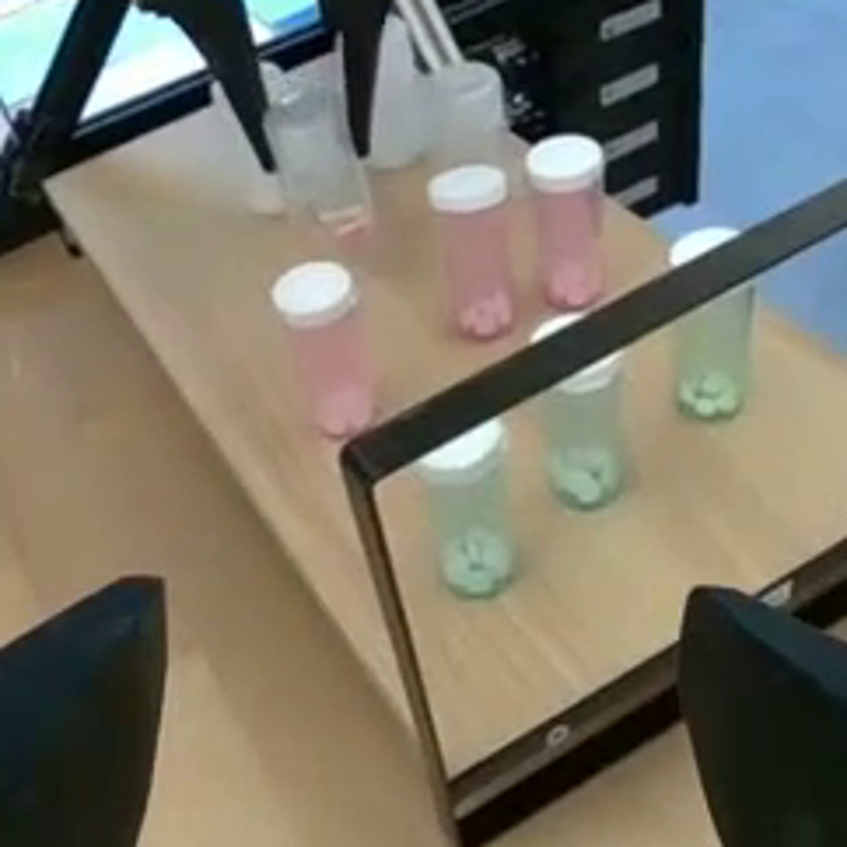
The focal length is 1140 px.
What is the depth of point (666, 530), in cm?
35.3
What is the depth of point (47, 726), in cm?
7.4
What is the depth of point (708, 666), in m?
0.099
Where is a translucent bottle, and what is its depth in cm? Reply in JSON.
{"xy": [467, 481], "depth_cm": 32.2}
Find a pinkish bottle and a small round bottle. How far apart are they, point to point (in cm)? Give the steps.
Pinkish bottle: at (568, 155), depth ≈ 39.9 cm
Small round bottle: at (722, 383), depth ≈ 37.7 cm
Offset in the image plane ≈ 9.4 cm
Depth offset = 39.9 - 37.7 = 2.2 cm
Distance = sqrt(offset in the image plane^2 + depth offset^2) = sqrt(9.4^2 + 2.2^2) = 9.7 cm
